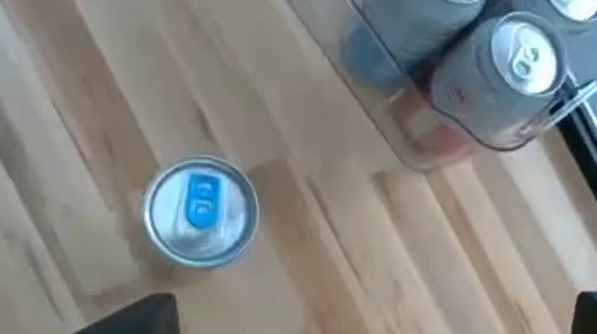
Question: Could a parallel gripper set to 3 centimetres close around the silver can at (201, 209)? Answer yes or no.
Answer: No.

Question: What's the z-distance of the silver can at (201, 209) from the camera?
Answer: It's 10.0 inches away.

